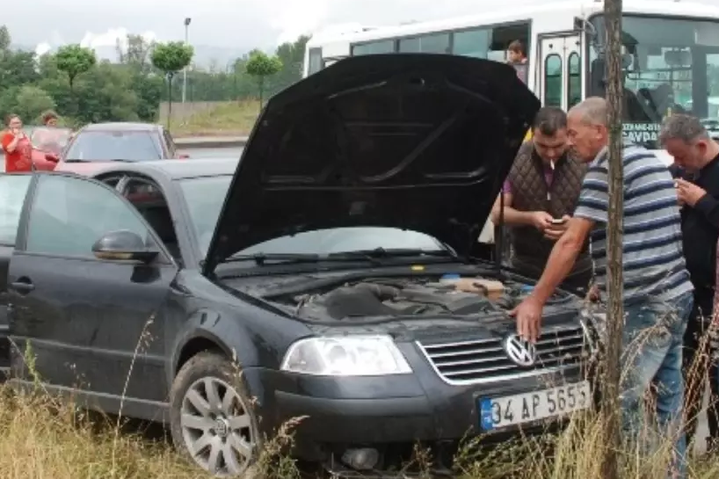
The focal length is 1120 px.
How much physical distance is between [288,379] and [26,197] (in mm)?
2659

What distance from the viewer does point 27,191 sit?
635 centimetres

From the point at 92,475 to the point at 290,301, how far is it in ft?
3.47

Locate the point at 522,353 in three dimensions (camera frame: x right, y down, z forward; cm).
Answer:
(65, 46, 444)

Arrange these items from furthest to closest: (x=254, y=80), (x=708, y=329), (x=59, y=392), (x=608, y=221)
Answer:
1. (x=254, y=80)
2. (x=59, y=392)
3. (x=708, y=329)
4. (x=608, y=221)

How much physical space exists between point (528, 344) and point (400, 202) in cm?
152

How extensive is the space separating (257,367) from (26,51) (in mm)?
55953

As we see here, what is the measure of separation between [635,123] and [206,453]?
8.51 meters

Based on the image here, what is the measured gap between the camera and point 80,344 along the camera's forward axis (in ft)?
18.4

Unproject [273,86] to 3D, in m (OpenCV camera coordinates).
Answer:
(-3.80, -6.80, 49.86)

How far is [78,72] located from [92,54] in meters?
1.15

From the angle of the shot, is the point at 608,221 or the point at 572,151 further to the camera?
the point at 572,151

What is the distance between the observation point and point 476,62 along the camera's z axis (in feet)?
16.9

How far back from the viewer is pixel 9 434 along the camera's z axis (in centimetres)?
491

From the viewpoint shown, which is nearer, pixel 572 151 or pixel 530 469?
pixel 530 469

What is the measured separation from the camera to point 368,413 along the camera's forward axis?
4152 mm

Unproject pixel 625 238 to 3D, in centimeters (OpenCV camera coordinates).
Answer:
(112, 0, 465)

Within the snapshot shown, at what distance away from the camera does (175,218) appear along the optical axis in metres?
5.41

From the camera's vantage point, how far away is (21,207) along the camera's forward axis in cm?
633

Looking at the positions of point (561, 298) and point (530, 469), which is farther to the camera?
point (561, 298)

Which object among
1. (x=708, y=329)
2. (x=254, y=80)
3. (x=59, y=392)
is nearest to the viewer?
(x=708, y=329)

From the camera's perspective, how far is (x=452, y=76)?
17.1 feet

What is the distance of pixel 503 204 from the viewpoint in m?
6.11
